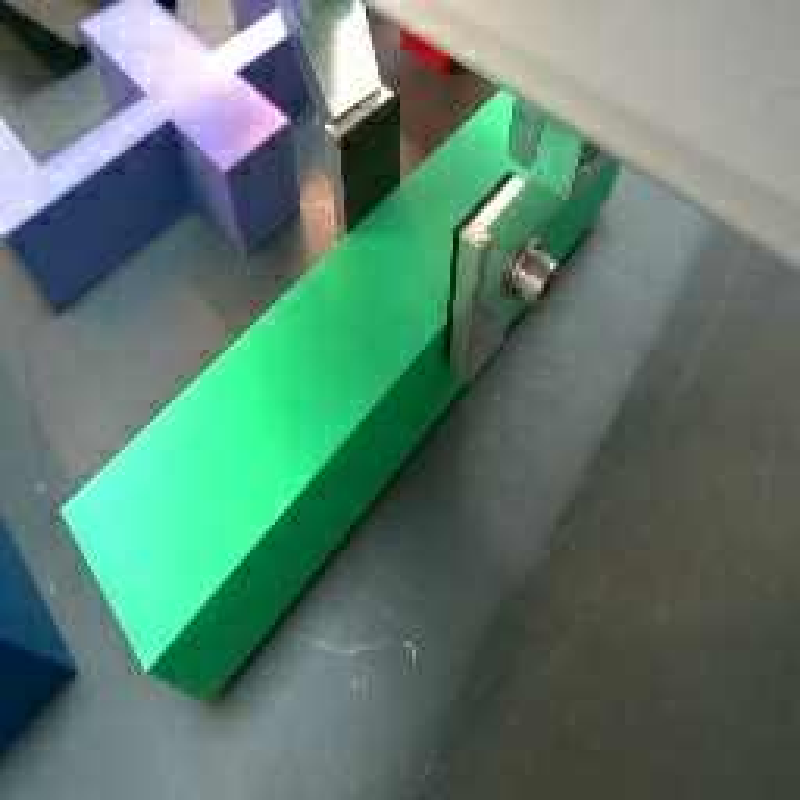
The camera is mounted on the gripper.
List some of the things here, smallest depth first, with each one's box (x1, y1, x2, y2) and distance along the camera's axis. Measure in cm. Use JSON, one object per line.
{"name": "purple cross-shaped block", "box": [0, 0, 309, 309], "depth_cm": 17.7}
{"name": "red block", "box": [400, 31, 456, 72], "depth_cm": 24.2}

